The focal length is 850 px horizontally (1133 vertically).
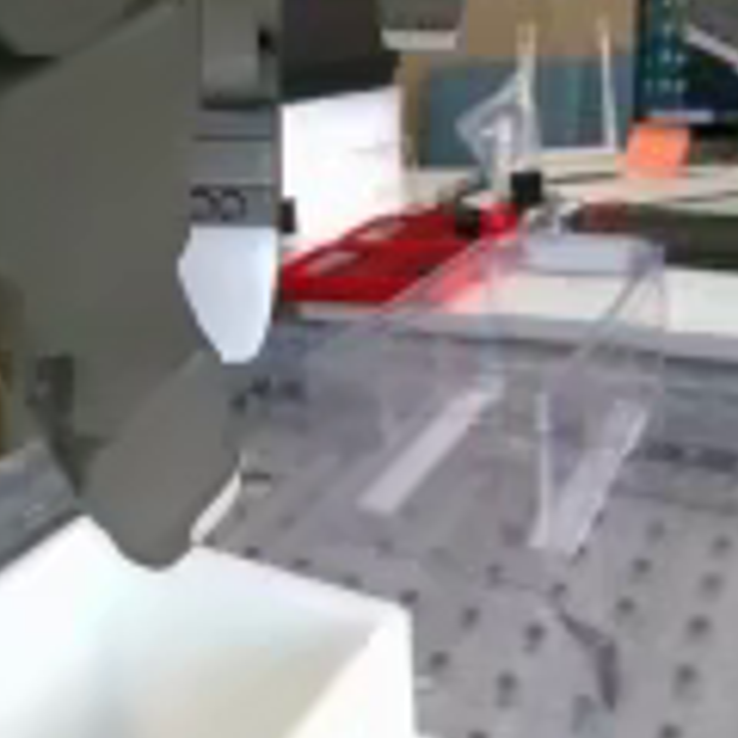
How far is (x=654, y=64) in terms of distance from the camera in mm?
1102

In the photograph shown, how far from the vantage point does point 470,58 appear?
9.446 feet

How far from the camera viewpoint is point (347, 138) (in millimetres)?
1360

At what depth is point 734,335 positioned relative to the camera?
740 millimetres

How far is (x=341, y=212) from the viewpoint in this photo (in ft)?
4.419

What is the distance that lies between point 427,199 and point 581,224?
1.363 feet

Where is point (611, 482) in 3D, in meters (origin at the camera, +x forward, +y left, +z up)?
(0.383, -0.109, -0.038)

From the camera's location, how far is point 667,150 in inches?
43.23

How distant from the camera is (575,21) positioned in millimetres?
2684

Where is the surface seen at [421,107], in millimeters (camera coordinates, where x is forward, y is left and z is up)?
(2917, -184, 695)

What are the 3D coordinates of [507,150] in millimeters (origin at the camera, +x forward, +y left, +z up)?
(1261, -210, 251)

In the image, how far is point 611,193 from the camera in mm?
1281

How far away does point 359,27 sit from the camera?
1.376m
